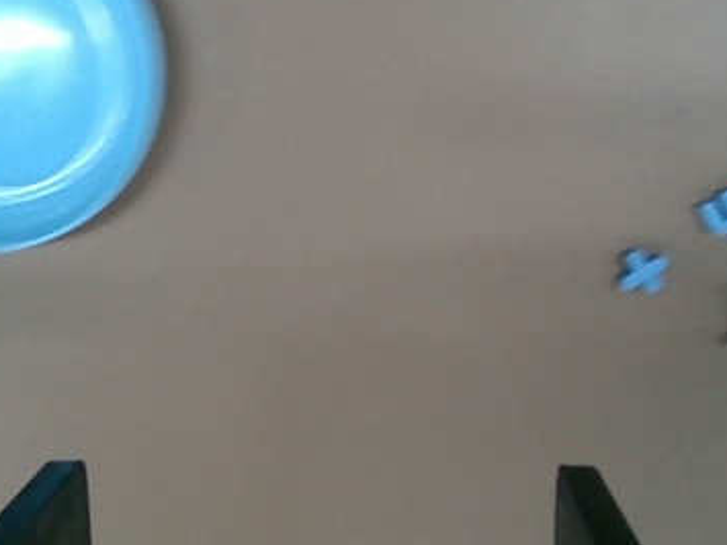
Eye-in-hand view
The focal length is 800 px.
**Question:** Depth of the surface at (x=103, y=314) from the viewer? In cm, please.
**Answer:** 47.7 centimetres

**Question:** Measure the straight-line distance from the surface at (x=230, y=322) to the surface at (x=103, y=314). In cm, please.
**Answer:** 7.5 centimetres

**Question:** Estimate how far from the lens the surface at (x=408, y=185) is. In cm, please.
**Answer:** 46.4 centimetres

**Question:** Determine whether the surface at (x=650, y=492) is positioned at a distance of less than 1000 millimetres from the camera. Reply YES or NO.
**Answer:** YES

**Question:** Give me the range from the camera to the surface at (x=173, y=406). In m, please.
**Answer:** 0.494 metres

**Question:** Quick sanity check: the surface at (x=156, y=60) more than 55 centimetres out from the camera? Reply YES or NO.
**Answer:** NO

